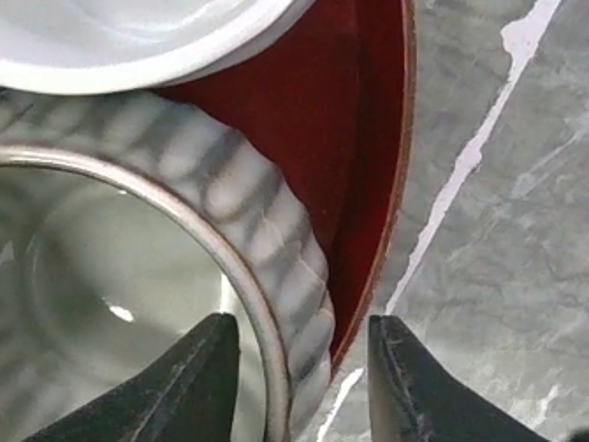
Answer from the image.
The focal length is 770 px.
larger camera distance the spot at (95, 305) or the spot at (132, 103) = The spot at (95, 305).
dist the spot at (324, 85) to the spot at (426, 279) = 2.3 inches.
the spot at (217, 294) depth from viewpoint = 7.8 inches.
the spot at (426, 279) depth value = 8.2 inches.
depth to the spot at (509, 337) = 8.3 inches.
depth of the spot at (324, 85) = 7.6 inches.
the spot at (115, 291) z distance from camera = 7.8 inches.
